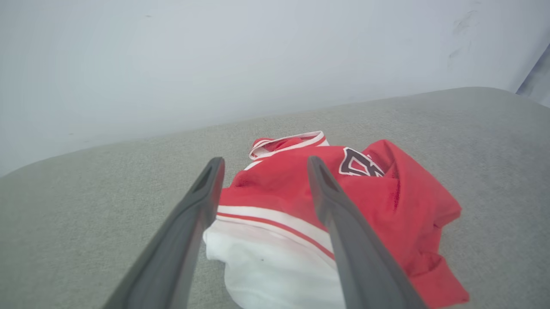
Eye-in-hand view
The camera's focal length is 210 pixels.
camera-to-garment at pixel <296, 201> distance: 17.1 cm
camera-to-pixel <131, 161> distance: 30.3 cm
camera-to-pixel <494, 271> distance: 17.1 cm
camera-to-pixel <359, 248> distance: 6.1 cm
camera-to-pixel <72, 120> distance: 46.6 cm
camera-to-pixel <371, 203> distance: 14.4 cm
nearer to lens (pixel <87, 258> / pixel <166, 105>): Pixel <87, 258>
